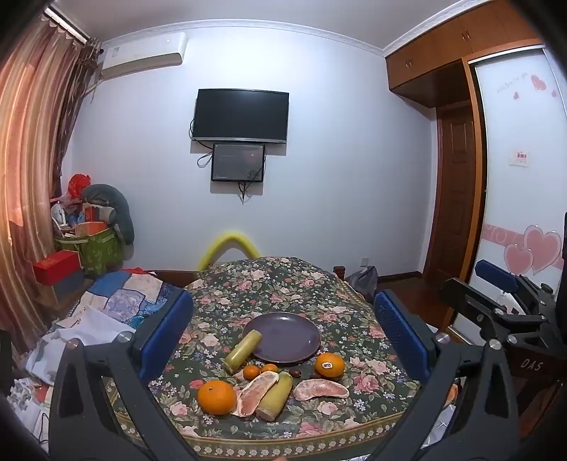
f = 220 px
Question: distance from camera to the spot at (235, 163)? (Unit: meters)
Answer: about 1.548 m

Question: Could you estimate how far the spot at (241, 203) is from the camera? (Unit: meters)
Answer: about 1.701 m

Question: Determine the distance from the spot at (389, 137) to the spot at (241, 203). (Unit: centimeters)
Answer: about 154.4 cm

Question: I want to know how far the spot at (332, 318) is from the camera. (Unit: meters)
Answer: about 0.598 m

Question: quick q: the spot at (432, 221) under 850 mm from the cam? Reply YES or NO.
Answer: NO

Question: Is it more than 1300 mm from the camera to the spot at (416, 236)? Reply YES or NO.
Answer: YES

